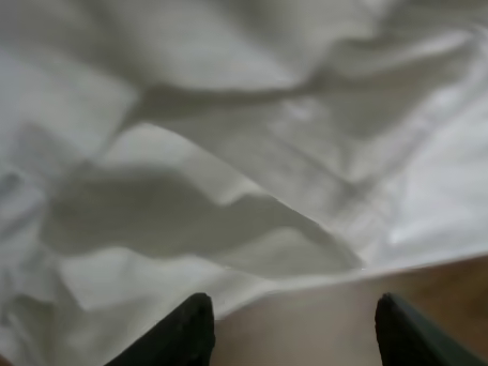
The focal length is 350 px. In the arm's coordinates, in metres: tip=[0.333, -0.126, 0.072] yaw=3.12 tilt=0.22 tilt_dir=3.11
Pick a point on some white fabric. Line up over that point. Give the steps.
White fabric: at (263, 143)
Spot straight below the gripper: (258, 190)
Offset right in the picture ≈ 0.004 m
Offset up in the picture ≈ 0.022 m
Picture right, in the arm's axes = (cos(yaw), sin(yaw)) = (cos(3.12), sin(3.12)) = (-1.000, 0.022)
Picture up, in the arm's axes = (-sin(yaw), cos(yaw)) = (-0.022, -1.000)
Move = offset right · picture right + offset up · picture up = 0.004 · (-1.000, 0.022) + 0.022 · (-0.022, -1.000) = (-0.004, -0.022) m
Target = tip + move = (0.333, -0.126) + (-0.004, -0.022) = (0.329, -0.148) m
Distance to move = √((-0.004)² + (-0.022)²) = 0.022 m
Lined up already (within 0.02 m)? 0.022 ≥ 0.02, so no
